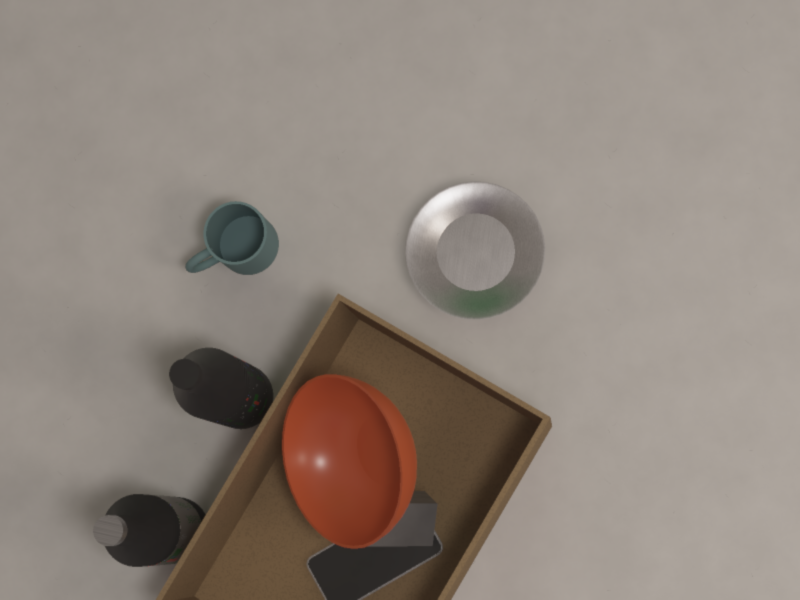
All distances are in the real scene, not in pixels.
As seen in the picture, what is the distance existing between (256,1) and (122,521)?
2.253 feet

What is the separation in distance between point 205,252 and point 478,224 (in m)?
0.316

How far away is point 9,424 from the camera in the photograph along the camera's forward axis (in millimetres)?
2034

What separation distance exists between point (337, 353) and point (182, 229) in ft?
0.783

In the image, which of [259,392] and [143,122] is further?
[143,122]

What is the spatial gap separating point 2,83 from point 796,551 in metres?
1.078

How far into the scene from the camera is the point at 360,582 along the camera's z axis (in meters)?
1.959

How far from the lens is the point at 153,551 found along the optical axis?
5.884ft

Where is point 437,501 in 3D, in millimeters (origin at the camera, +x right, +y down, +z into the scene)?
(43, 229, 1971)

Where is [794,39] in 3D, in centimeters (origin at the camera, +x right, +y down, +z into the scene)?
(45.5, -30.1, 200.2)

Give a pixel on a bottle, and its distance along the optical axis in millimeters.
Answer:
[148,529], 1775 millimeters

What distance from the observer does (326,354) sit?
6.357 ft

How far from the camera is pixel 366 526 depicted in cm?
184.8

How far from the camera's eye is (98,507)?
2011 mm

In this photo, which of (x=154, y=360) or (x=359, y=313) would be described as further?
(x=154, y=360)

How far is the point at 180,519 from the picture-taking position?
1.855 metres

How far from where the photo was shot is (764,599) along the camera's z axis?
1924mm
